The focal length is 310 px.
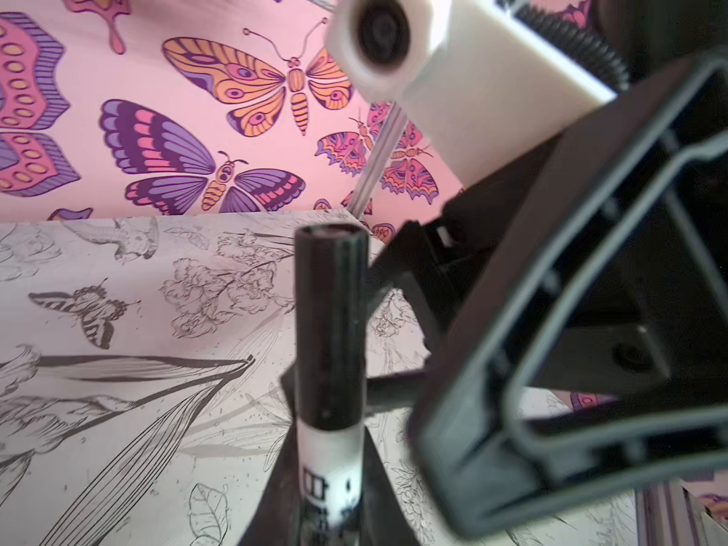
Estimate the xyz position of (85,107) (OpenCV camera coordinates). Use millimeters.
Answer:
(-326, -182, 318)

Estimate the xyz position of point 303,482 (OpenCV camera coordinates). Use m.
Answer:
(-0.014, 0.042, 0.066)

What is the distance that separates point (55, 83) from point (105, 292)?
0.718ft

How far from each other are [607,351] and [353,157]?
0.69 m

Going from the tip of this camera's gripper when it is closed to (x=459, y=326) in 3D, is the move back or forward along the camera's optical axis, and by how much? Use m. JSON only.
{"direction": "back", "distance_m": 0.044}

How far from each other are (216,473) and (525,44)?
1.042 ft

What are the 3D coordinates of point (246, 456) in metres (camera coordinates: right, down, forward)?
(-0.108, 0.155, 0.270)

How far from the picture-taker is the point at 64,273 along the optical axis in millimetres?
302

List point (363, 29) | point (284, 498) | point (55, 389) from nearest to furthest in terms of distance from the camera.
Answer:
1. point (284, 498)
2. point (363, 29)
3. point (55, 389)

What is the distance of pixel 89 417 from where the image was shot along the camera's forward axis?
22.8 centimetres

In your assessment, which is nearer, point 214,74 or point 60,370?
point 60,370

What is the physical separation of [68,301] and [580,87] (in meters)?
0.42

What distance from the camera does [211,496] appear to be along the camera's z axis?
0.774ft

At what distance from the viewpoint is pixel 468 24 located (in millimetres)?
90

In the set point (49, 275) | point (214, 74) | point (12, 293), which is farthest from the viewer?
point (214, 74)

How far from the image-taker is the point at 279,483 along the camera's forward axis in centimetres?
6.8

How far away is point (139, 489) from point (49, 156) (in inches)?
14.23

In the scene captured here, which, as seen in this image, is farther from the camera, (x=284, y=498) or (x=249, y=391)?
(x=249, y=391)

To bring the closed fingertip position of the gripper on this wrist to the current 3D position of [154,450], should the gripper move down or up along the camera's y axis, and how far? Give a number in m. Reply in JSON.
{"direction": "down", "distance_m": 0.089}

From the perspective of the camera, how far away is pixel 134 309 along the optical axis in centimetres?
31.5

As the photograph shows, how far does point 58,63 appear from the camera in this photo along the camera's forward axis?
0.28 m

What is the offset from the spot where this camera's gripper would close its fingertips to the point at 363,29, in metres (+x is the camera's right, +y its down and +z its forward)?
(0.012, -0.122, 0.003)

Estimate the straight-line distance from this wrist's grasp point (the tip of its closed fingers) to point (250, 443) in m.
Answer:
0.23

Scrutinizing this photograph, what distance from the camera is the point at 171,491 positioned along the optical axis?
225mm

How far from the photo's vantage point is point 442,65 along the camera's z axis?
0.10 metres

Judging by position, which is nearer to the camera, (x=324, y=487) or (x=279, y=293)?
(x=324, y=487)

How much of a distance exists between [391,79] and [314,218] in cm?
60.2
